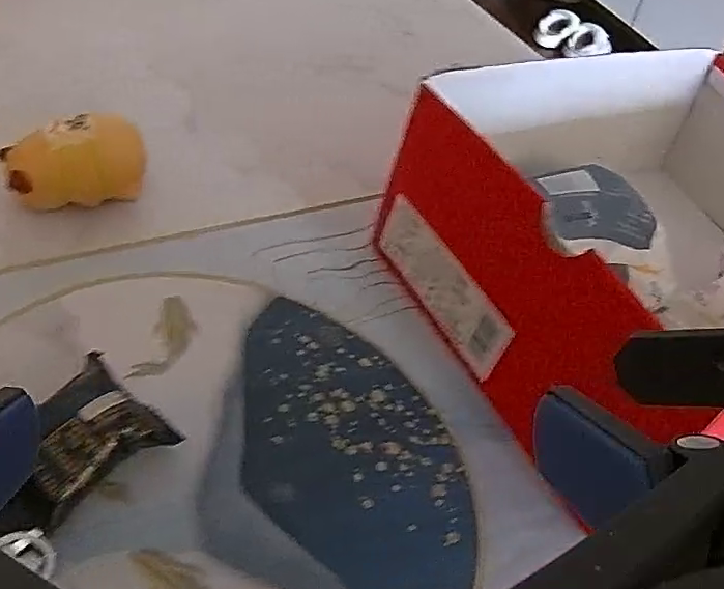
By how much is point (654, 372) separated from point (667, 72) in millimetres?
363

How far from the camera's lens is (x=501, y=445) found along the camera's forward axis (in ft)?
1.180

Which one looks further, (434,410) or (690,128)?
(690,128)

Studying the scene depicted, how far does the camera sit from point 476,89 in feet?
1.247

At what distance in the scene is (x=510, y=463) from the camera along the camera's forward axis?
35.4 centimetres

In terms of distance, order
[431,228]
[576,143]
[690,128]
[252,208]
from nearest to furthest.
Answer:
[431,228] → [252,208] → [576,143] → [690,128]

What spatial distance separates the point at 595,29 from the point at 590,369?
2276mm

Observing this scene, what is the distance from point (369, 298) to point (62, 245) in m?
0.160

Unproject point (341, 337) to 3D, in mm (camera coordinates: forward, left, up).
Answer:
(382, 10, -21)

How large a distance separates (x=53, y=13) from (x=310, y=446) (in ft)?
1.262

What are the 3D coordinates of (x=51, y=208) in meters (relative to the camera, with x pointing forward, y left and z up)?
(0.379, 0.161, 0.042)

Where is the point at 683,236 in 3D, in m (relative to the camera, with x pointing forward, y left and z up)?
(0.513, -0.226, 0.036)

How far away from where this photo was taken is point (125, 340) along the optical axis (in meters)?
0.346

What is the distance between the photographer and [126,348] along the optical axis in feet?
1.128

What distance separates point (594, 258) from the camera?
0.298 m

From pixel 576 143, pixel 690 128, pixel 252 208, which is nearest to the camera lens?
pixel 252 208

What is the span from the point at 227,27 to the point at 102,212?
0.748 feet

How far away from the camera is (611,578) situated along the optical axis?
0.230ft

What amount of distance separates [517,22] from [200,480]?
241.4 centimetres

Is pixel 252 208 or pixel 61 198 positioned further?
pixel 252 208

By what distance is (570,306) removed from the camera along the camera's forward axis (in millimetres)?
315

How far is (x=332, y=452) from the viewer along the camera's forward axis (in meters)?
0.335

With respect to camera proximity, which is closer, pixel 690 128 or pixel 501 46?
pixel 690 128
